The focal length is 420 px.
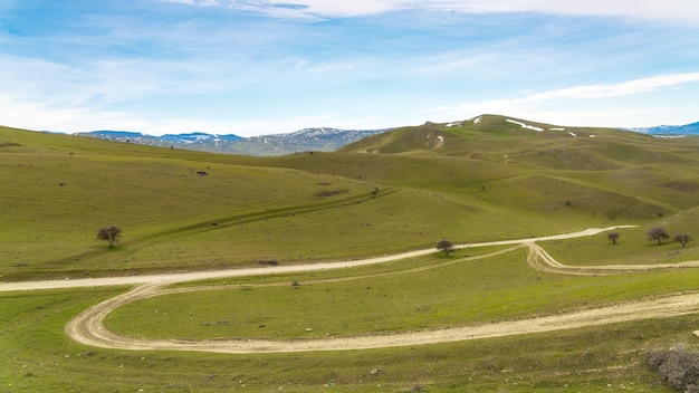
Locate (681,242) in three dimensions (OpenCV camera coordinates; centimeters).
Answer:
(4950, 691, 6325)

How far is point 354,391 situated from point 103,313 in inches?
1309

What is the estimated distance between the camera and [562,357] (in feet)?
71.1

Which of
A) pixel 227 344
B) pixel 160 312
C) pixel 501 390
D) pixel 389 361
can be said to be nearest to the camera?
pixel 501 390

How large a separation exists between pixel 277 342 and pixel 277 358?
4.26 metres

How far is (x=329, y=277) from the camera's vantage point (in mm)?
60219

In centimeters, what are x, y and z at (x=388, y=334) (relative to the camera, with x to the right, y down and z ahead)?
(280, 1002, 3083)

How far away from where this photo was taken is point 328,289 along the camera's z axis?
5356cm

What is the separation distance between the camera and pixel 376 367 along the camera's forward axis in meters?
24.1

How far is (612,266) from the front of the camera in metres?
51.3

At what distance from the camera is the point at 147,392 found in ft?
78.3

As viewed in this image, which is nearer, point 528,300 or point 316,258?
point 528,300

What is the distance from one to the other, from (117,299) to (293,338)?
88.8 feet

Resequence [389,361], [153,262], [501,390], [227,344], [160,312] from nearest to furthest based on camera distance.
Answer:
[501,390], [389,361], [227,344], [160,312], [153,262]

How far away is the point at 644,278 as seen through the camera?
3488 cm

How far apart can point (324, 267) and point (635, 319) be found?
4756 centimetres

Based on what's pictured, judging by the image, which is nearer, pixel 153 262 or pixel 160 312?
pixel 160 312

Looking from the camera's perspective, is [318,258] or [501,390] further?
[318,258]

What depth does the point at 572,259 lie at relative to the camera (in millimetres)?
64250

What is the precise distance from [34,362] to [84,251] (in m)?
40.5

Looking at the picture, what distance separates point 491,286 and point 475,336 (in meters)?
25.2

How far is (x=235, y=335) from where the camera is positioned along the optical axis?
34.2 meters

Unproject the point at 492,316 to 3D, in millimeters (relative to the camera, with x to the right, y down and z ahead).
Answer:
(10548, 8824, 31203)
